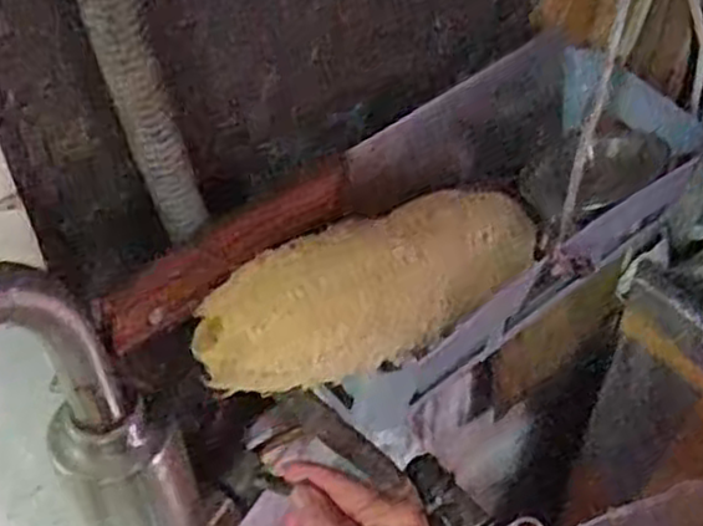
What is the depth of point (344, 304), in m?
0.38
